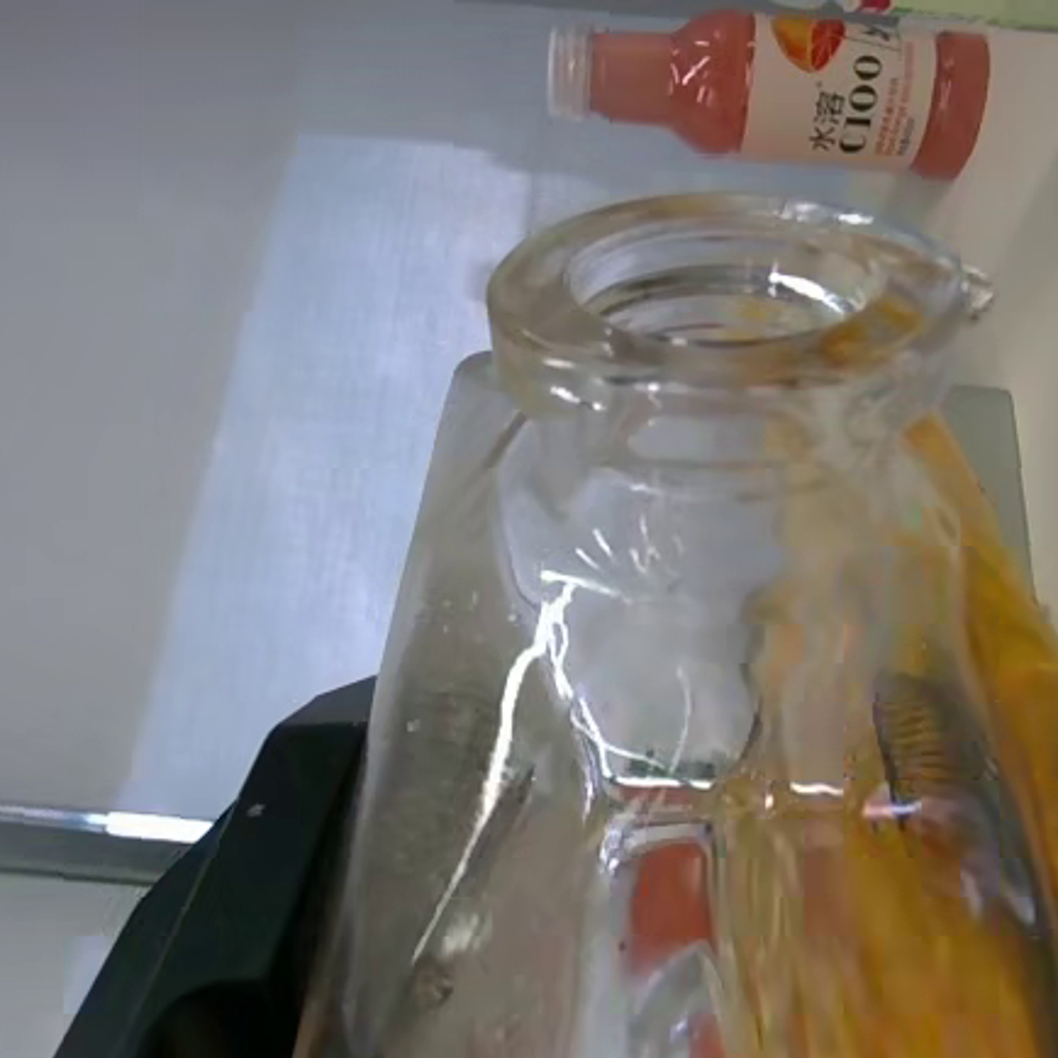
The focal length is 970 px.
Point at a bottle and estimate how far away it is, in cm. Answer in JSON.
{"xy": [759, 86], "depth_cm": 43.0}
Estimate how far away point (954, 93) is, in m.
0.416
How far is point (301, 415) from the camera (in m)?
0.593
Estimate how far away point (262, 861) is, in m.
0.064
